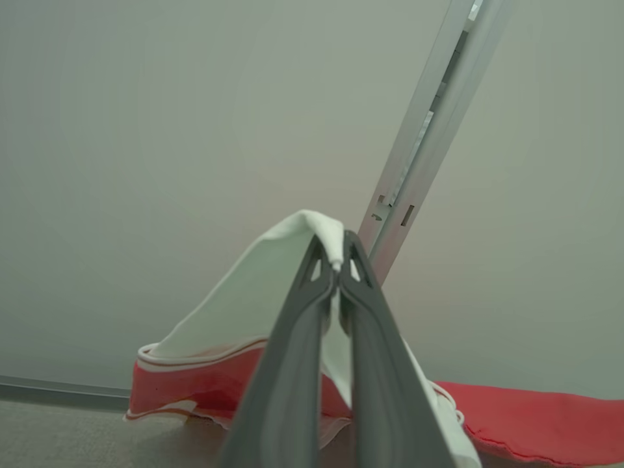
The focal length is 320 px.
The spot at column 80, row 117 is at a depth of 14.2in.
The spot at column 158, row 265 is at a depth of 17.6in.
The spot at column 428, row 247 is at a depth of 19.4in.
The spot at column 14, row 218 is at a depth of 15.7in.
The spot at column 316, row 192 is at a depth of 17.0in.
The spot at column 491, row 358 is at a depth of 24.3in.
